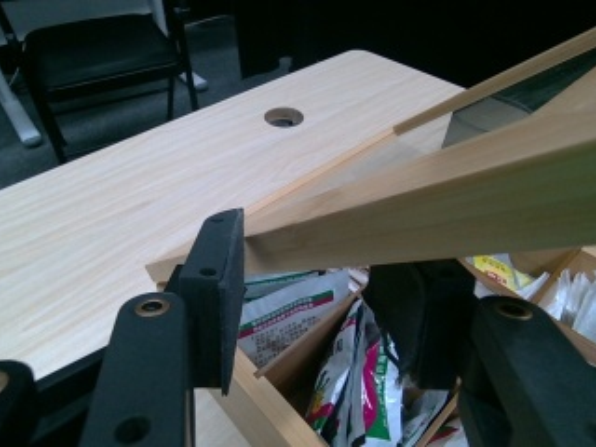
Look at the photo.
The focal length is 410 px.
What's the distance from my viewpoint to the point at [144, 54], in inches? Roughly 43.1 inches.
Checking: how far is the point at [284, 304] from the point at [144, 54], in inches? They're about 43.4 inches apart.
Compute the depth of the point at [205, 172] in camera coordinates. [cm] Maybe 42.1 centimeters.
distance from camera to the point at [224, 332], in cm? It's roughly 7.7 centimeters from the lens.
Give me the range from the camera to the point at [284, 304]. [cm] Looks like 21.3 centimeters.
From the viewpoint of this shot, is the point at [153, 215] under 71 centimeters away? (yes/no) yes
